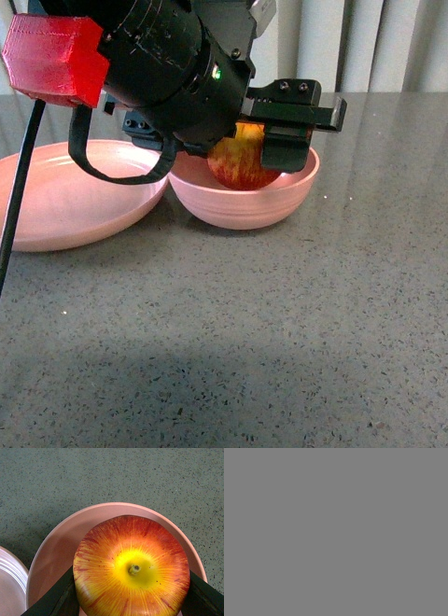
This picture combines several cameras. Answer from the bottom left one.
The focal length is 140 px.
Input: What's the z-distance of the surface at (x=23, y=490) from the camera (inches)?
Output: The camera is 8.1 in from the surface at (x=23, y=490).
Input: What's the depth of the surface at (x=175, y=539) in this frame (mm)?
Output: Maybe 80 mm.
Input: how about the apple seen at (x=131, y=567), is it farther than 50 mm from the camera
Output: Yes
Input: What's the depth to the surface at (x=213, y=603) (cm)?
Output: 6.2 cm.
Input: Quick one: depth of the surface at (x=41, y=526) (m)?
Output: That's 0.183 m.
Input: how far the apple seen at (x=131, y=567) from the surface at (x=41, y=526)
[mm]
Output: I get 153 mm.
